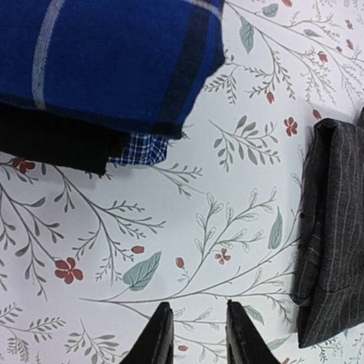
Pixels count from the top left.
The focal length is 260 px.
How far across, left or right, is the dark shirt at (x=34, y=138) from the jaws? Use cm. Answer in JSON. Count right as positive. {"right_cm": -6.4}
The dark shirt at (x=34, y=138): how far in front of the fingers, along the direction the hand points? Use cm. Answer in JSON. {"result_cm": 2.2}
